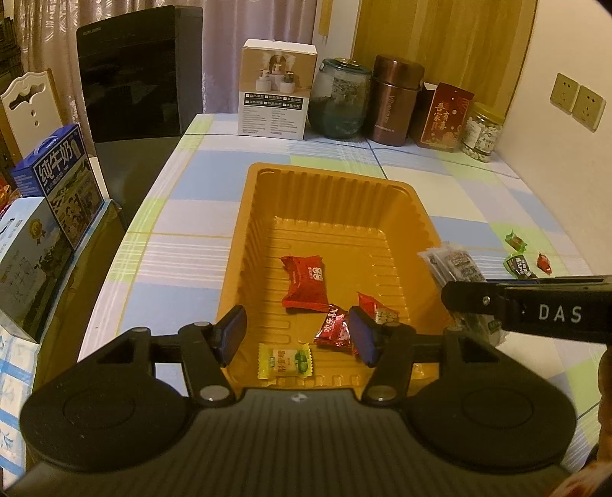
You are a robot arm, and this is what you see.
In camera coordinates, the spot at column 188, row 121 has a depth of 29.1in.
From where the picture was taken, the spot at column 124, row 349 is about 3.0in away.
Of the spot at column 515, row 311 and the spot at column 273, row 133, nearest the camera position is the spot at column 515, row 311.
